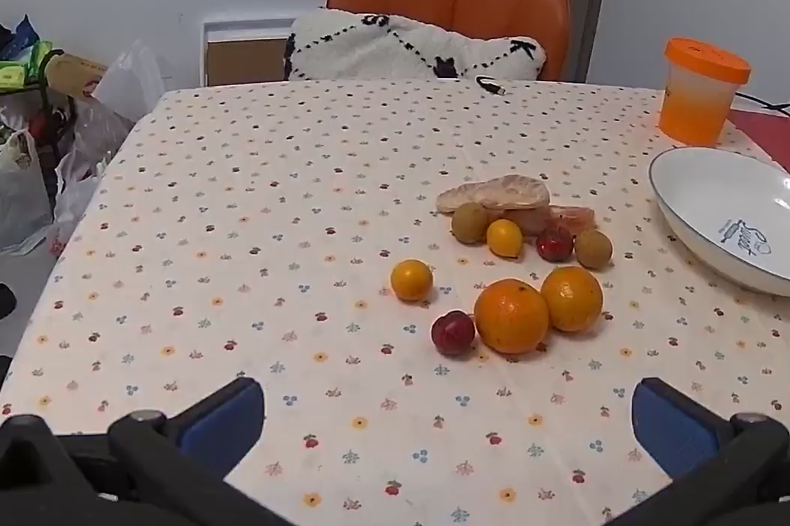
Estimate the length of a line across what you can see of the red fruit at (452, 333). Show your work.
Physical size ~ 2.5 cm
Edge pixels: (447, 313), (459, 356)
Size in the image = sqrt((459 - 447)**2 + (356 - 313)**2) = 45 px
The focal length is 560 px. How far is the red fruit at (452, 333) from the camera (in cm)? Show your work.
Distance from the camera = focal length * physical size / size in the image = 560 * 2.5 / 45 = 31.1 cm
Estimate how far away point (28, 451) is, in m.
0.069
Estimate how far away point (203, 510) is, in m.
0.064
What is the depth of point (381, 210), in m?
0.421
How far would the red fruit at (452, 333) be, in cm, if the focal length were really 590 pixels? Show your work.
Distance from the camera = focal length * physical size / size in the image = 590 * 2.5 / 45 = 32.8 cm
